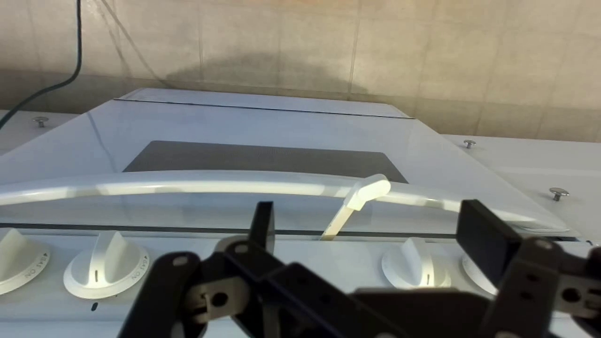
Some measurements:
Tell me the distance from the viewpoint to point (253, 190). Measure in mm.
That's 340 mm.

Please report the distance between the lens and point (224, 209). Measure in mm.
383 mm from the camera.

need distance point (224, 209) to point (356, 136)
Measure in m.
They're about 0.370 m apart.

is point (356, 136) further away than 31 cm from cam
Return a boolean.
true

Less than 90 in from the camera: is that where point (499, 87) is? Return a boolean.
true

